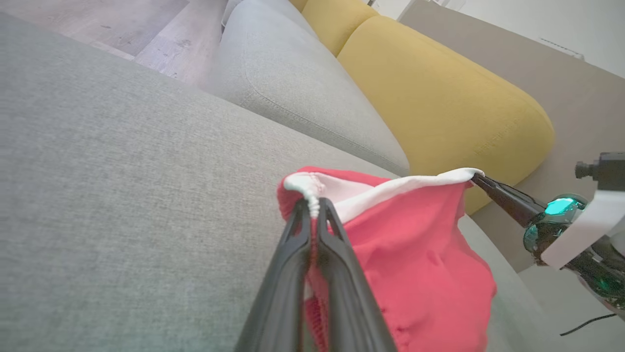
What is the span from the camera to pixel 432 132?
752 millimetres

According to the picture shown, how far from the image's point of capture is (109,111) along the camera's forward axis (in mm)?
162

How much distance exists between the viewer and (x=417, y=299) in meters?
0.160

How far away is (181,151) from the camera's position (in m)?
0.173

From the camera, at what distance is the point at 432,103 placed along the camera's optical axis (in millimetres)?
786

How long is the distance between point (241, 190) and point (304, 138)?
170 mm

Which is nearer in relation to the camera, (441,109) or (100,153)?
(100,153)

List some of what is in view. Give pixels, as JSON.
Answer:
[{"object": "pinched white hem", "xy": [312, 201]}]

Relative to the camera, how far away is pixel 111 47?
2.731 feet

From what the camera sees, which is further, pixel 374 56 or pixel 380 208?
pixel 374 56

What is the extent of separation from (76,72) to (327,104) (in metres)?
0.459

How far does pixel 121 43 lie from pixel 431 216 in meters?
1.224

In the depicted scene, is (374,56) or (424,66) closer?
(424,66)

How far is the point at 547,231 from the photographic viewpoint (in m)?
0.230

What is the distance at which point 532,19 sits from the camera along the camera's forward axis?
44.48 inches

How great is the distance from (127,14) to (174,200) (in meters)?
1.447

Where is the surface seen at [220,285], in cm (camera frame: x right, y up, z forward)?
(-4.8, -5.2, 12.5)

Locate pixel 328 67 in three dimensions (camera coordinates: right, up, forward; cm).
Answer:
(5.5, 41.6, 83.0)
